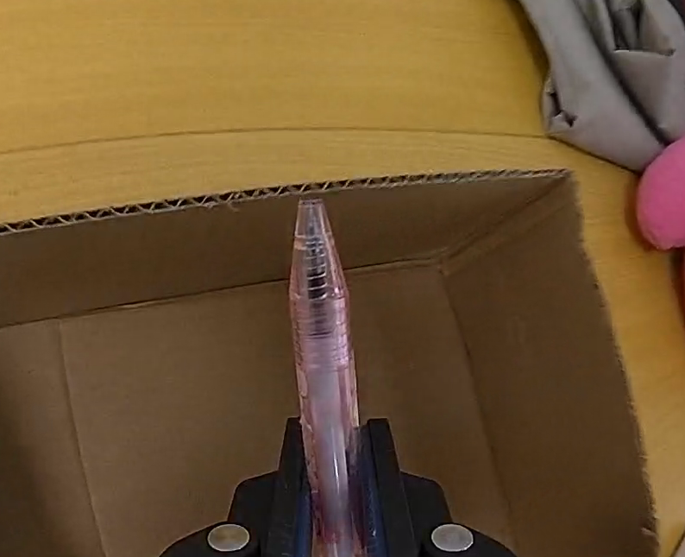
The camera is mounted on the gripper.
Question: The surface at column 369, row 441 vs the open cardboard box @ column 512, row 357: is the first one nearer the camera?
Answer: yes

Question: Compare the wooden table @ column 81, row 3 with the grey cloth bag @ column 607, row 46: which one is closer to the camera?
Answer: the wooden table

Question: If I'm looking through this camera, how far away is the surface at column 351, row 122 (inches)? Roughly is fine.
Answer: 10 inches

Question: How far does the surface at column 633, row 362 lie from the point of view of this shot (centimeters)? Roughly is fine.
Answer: 29 centimeters

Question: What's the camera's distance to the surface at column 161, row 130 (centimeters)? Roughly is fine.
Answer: 22 centimeters

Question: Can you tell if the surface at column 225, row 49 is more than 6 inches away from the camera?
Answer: yes

